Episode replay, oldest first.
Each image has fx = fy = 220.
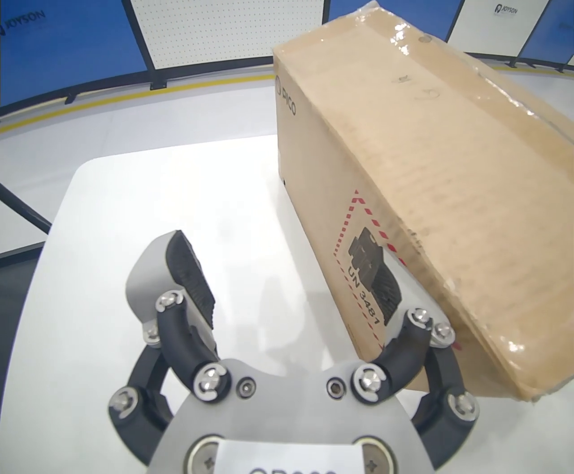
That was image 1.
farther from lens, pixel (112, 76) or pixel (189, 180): pixel (112, 76)
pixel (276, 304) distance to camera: 24 cm
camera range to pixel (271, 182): 33 cm
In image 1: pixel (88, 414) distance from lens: 17 cm
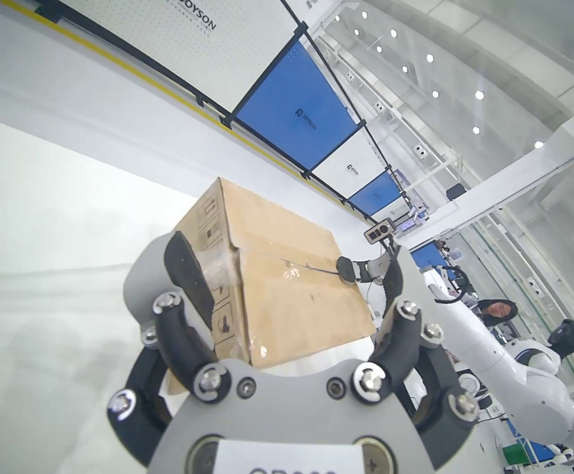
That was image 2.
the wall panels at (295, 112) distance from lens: 245 cm
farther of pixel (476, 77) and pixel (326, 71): pixel (476, 77)
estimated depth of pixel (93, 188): 31 cm
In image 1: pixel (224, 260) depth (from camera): 26 cm
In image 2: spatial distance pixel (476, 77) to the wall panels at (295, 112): 814 cm
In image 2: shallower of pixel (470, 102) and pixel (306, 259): pixel (306, 259)
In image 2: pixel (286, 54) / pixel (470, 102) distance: 877 cm
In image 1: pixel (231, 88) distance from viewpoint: 175 cm
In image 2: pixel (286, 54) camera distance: 192 cm
